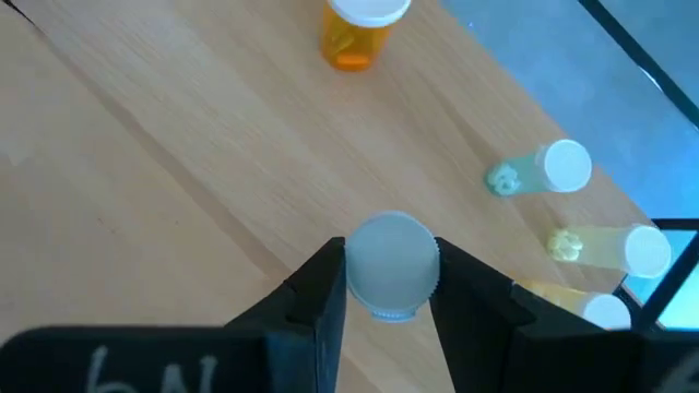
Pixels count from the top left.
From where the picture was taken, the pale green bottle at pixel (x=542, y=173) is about 17.7 centimetres away.
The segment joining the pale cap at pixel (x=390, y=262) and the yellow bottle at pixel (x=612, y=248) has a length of 15.8 centimetres.
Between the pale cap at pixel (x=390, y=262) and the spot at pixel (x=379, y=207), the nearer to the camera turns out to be the pale cap at pixel (x=390, y=262).
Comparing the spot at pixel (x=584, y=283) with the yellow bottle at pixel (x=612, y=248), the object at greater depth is the spot at pixel (x=584, y=283).
